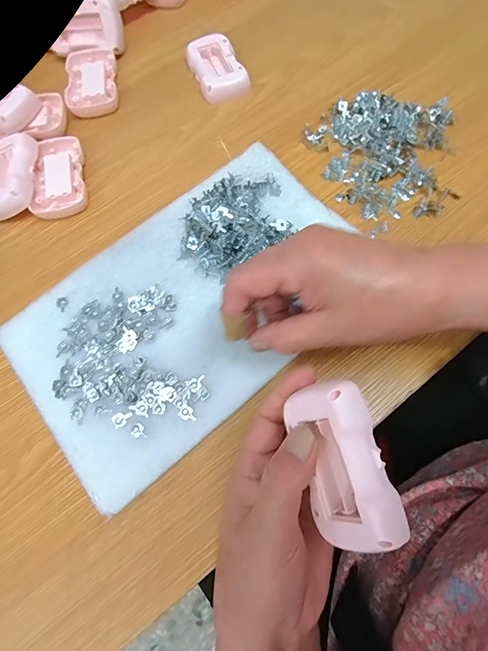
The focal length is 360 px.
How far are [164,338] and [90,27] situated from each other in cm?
39.0

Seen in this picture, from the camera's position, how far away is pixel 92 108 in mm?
390

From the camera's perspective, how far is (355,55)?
41.6cm

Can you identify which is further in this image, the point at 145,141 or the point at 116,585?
the point at 145,141

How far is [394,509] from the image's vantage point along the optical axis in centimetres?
17.2

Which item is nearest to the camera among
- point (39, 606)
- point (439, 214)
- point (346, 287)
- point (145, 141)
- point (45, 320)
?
point (346, 287)

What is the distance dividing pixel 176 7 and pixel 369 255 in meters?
0.481

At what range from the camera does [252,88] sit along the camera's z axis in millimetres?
397

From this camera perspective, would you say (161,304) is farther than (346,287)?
Yes

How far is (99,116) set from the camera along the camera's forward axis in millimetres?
394

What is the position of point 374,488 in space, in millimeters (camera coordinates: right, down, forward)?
(64, 79, 174)

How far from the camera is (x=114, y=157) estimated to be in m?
0.371

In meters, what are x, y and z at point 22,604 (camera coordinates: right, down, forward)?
(-0.156, 0.196, 0.250)

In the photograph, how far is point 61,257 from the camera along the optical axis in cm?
33.6

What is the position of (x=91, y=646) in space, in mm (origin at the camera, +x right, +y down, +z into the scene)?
(-102, 214, 238)

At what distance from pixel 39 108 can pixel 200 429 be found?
1.241 ft

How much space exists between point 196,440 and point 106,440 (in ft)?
0.225

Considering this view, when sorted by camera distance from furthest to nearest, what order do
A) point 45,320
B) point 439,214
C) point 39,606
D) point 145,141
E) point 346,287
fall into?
point 145,141, point 439,214, point 45,320, point 39,606, point 346,287

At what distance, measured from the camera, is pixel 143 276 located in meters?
0.316

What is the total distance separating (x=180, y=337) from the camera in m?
0.296

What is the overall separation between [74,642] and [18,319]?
0.804 ft

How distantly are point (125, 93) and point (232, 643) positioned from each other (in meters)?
0.502
